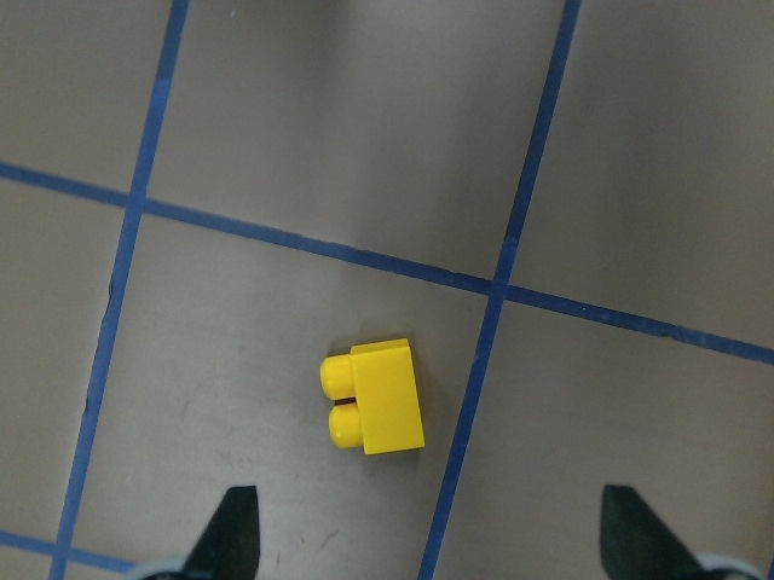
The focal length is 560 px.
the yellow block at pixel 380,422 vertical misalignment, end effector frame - Down 0.041 meters.
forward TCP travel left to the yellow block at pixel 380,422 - 0.176 meters.
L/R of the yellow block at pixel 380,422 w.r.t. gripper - Left.
